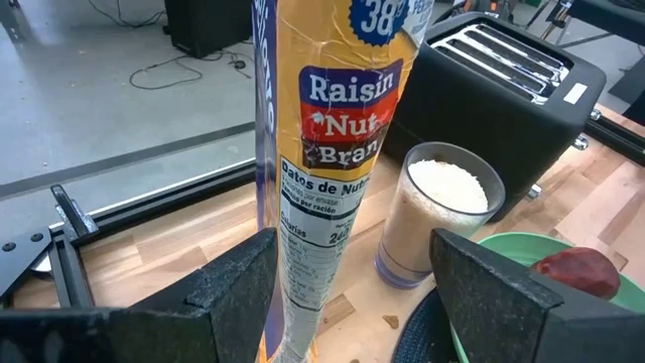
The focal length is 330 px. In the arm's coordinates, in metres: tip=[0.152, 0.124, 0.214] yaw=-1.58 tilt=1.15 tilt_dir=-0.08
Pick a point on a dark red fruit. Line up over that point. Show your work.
Dark red fruit: pixel (578, 266)
Going straight down, the gripper lands at: (330, 304)
Gap right in the picture ≈ 0.273 m
Gap up in the picture ≈ 0.112 m
Picture right, in the arm's axes = (cos(yaw), sin(yaw)) = (cos(-1.58), sin(-1.58)) = (-0.009, -1.000)
Picture up, in the arm's axes = (-sin(yaw), cos(yaw)) = (1.000, -0.009)
Move = gap right * picture right + gap up * picture up = 0.273 * (-0.009, -1.000) + 0.112 * (1.000, -0.009) = (0.110, -0.274) m
Target = tip + move = (0.152, 0.124) + (0.110, -0.274) = (0.262, -0.150) m
Distance to move = sqrt(0.110^2 + (-0.274)^2) = 0.295 m
Lined up already (within 0.02 m)? 0.295 >= 0.02, so no
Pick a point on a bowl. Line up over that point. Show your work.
Bowl: pixel (525, 247)
Going straight down, the gripper lands at: (330, 304)
Gap right in the picture ≈ 0.263 m
Gap up in the picture ≈ 0.159 m
Picture right, in the arm's axes = (cos(yaw), sin(yaw)) = (cos(-1.58), sin(-1.58)) = (-0.009, -1.000)
Picture up, in the arm's axes = (-sin(yaw), cos(yaw)) = (1.000, -0.009)
Move = gap right * picture right + gap up * picture up = 0.263 * (-0.009, -1.000) + 0.159 * (1.000, -0.009) = (0.157, -0.264) m
Target = tip + move = (0.152, 0.124) + (0.157, -0.264) = (0.309, -0.140) m
Distance to move = sqrt(0.157^2 + (-0.264)^2) = 0.307 m
Lined up already (within 0.02 m)? 0.307 >= 0.02, so no
